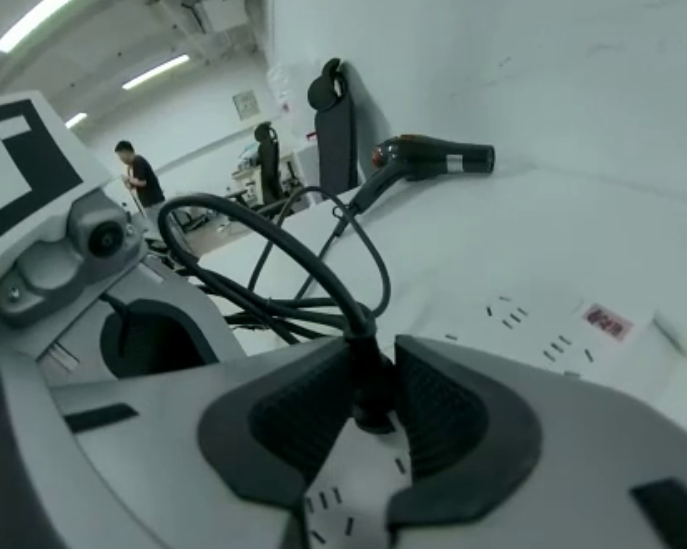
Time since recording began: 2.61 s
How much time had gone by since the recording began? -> 2.61 s
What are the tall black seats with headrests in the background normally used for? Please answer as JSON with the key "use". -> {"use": "sitting"}
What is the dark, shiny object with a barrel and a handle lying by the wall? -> A hair dryer
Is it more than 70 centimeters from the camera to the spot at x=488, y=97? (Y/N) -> N
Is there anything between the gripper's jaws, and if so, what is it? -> A black cable end
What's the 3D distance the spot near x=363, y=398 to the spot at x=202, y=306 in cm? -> 10.1 centimeters
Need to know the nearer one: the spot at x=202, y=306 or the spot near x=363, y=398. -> The spot near x=363, y=398
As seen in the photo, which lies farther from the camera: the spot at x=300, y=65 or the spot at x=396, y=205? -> The spot at x=300, y=65
